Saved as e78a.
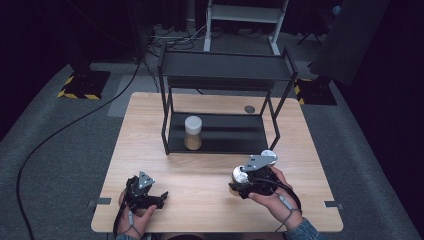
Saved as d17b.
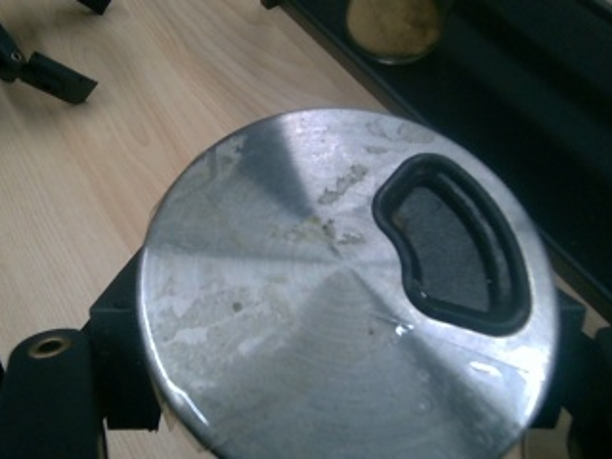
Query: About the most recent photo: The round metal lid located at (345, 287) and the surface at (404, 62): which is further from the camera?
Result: The surface at (404, 62)
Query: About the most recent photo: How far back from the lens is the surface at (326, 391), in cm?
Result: 6.5 cm
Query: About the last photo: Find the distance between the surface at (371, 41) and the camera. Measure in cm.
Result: 28.1 cm
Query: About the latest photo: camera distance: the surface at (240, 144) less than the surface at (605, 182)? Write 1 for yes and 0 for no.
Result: 1
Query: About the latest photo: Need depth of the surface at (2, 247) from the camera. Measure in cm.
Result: 23.5 cm
